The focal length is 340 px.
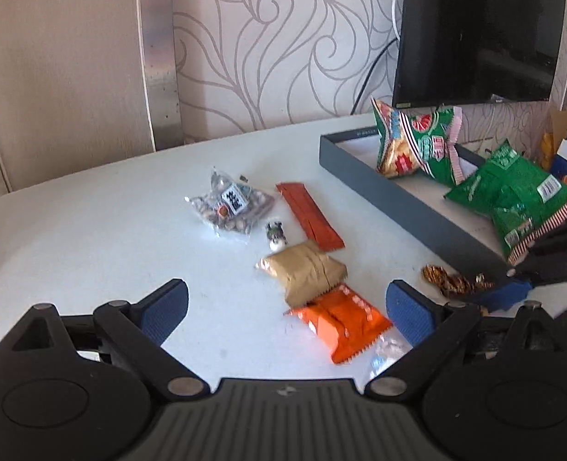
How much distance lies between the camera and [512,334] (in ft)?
0.236

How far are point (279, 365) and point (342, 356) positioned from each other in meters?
0.042

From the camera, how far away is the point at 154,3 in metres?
0.398

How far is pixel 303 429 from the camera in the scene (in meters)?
0.048

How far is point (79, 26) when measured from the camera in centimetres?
37.4

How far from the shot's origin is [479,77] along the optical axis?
0.750 m

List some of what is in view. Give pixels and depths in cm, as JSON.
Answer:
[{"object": "table", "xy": [104, 237], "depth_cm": 31.7}]

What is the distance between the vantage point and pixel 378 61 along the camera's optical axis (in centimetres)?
69.4

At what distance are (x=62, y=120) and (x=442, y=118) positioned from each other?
55.4 centimetres

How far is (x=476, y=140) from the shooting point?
1.025 m

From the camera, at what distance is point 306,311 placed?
0.767 ft

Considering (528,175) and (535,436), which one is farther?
(528,175)

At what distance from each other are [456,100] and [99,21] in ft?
2.676

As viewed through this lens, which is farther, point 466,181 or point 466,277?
point 466,181

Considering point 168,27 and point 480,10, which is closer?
point 168,27

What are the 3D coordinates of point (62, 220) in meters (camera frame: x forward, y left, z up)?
(0.338, 0.255, 0.007)

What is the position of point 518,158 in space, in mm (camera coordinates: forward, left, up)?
(288, -242, 70)

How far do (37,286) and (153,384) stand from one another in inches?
11.08
